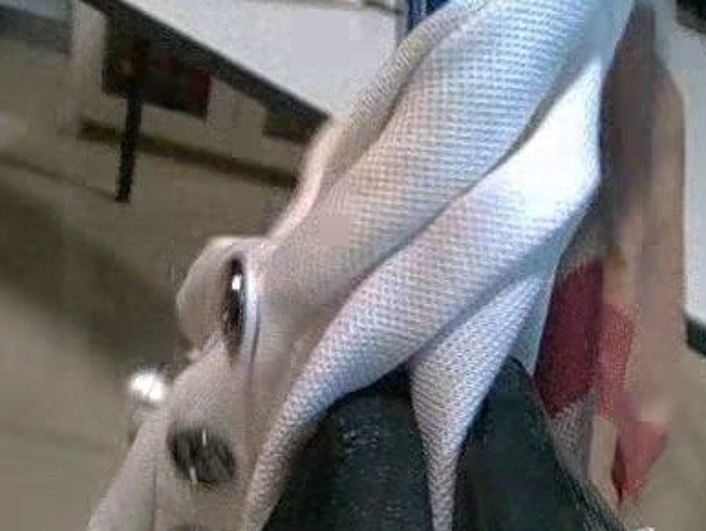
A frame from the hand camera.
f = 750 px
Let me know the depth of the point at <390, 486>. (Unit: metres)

0.063

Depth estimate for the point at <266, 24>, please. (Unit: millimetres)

495

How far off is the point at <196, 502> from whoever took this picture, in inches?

4.4

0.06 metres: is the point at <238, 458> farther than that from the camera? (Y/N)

Y.

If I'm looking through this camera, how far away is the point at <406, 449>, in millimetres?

67

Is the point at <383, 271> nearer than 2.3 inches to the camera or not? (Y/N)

N.

